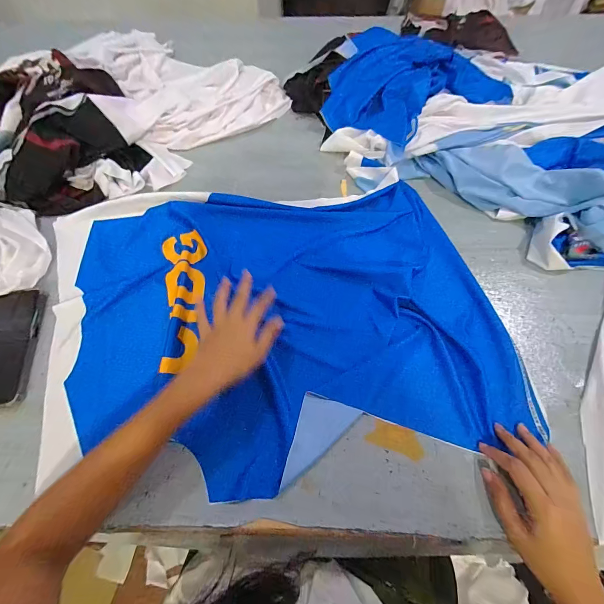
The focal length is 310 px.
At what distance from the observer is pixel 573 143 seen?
0.57m

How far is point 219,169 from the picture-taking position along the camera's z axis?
0.60 meters

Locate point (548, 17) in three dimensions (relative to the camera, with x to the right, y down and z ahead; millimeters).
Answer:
(1115, -1289, 1398)

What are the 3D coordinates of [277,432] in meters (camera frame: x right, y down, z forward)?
(-0.029, 0.157, 0.373)

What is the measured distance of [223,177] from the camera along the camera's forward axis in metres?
0.59

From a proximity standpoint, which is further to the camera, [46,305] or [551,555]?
[46,305]

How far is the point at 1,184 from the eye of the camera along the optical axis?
0.51m

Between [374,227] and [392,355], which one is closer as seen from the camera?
[392,355]

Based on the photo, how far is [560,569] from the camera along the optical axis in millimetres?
282

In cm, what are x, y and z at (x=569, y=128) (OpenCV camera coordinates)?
(51.4, -33.4, 59.3)

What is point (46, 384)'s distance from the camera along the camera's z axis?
40.8 cm

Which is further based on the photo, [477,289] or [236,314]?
[477,289]

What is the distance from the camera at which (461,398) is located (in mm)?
393

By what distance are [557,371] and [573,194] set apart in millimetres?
300

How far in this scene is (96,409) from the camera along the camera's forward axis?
39.2cm

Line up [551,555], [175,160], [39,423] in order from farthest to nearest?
[175,160] > [39,423] > [551,555]

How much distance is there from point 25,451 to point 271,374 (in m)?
0.31

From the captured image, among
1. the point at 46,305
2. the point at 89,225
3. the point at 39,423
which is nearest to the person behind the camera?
the point at 39,423

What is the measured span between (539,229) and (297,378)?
0.47 m

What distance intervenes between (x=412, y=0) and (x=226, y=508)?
6.979 feet

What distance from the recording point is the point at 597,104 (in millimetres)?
617

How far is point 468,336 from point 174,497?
16.45 inches

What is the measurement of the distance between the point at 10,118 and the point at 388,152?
678 mm
